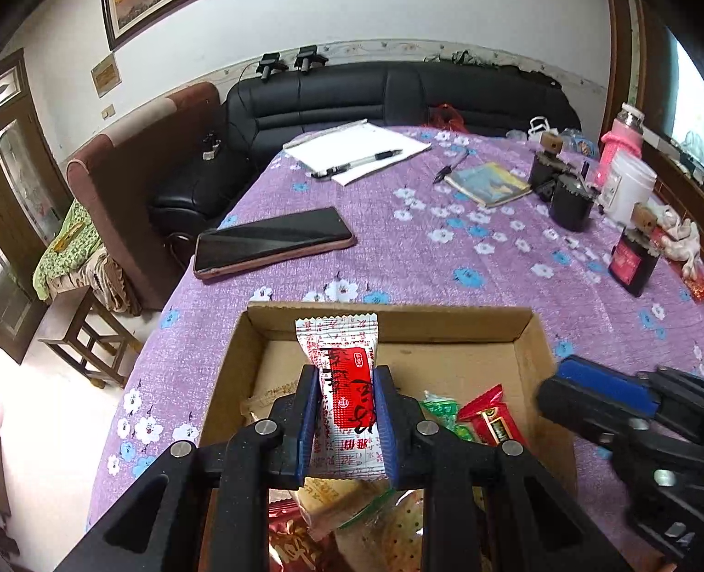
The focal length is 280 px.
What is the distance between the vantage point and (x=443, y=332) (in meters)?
0.185

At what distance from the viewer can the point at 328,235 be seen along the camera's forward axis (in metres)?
0.274

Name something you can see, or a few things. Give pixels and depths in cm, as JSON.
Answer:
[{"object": "cardboard box", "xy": [527, 346], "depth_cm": 16.9}, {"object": "table", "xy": [440, 258], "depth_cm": 25.6}, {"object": "red-and-white snack packet", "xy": [346, 391], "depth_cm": 10.6}]

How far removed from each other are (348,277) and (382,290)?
33 millimetres

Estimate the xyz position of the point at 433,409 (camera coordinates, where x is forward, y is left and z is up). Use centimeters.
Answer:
(14.6, -4.7, -7.0)

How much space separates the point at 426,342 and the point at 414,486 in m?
0.138

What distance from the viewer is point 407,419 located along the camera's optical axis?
83 mm

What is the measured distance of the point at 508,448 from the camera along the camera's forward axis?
6.3 cm

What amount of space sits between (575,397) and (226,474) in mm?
119

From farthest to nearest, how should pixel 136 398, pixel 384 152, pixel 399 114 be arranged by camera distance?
pixel 399 114, pixel 384 152, pixel 136 398

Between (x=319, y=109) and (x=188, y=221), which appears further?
(x=319, y=109)

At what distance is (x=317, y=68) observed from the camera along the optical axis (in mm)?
1075

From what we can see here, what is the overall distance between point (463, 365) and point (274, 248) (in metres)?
0.195

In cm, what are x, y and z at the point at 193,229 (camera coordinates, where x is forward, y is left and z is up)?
(101.6, 65.0, 23.9)

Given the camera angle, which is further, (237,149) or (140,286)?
(237,149)

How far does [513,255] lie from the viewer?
9.90 inches

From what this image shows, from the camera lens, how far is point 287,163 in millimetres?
417

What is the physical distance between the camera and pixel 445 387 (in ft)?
0.565
